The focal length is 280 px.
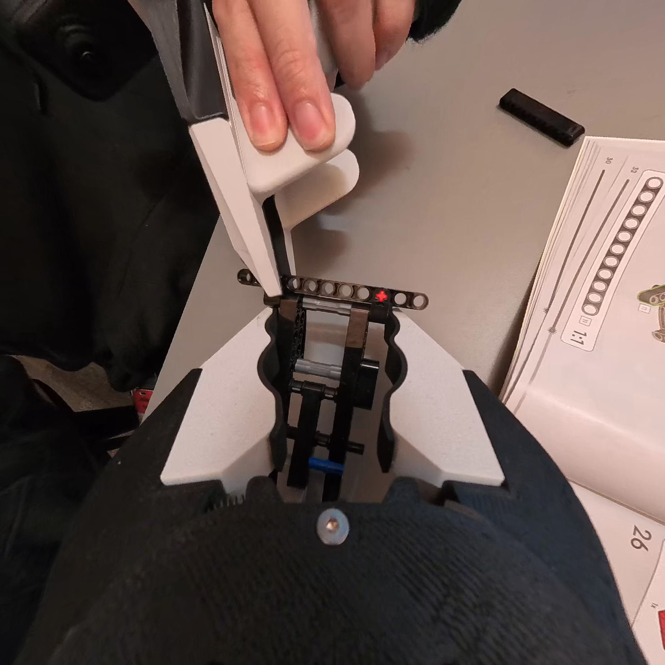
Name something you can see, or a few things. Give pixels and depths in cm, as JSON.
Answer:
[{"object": "table", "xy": [450, 215], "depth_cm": 18.6}, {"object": "instruction booklet", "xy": [575, 342], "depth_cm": 13.8}]

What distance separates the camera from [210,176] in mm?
105

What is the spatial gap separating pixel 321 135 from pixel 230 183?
0.123ft

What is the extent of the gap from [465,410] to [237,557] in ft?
0.205

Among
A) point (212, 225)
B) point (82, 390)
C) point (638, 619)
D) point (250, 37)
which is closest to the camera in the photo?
point (250, 37)

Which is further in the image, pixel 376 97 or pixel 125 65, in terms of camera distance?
pixel 376 97

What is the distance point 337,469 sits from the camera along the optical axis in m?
0.131

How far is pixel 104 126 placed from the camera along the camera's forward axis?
0.216m

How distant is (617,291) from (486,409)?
13.2 centimetres

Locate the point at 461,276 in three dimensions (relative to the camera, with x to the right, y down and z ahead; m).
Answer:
(0.082, -0.035, 0.177)

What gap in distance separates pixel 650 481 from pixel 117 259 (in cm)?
35.9

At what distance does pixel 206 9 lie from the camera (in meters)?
0.098

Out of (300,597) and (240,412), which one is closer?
(300,597)

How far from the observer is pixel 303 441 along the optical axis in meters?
0.131

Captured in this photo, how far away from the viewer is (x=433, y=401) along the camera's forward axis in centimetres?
8.0

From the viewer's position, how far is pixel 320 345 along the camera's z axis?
20.0 cm

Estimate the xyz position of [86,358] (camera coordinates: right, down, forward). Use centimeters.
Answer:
(-24.4, 2.6, 27.7)

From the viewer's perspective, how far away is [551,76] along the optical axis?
7.06 inches
